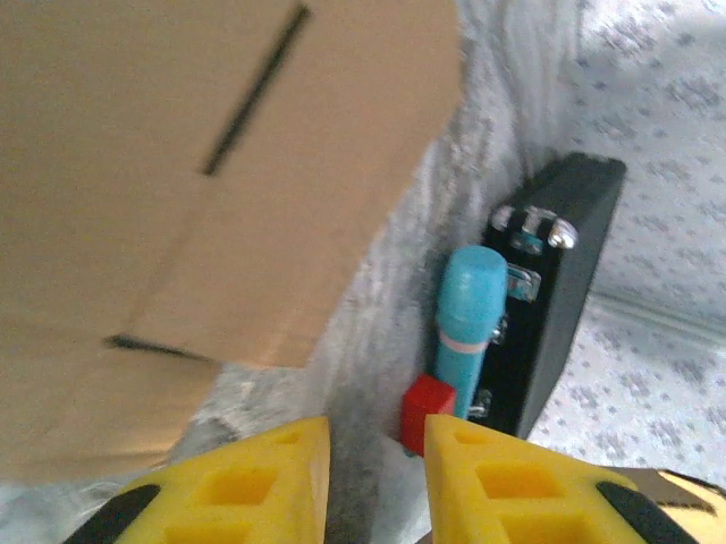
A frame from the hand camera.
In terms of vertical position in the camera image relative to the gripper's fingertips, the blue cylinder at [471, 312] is further up.
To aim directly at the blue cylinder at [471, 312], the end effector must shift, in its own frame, down.
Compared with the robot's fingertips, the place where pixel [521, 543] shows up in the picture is lower.
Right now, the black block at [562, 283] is 29.5 cm from the gripper tips.
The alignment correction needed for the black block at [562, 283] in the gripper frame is 14.7 cm right and 8.5 cm down.
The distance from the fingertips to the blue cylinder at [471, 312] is 21.4 cm.
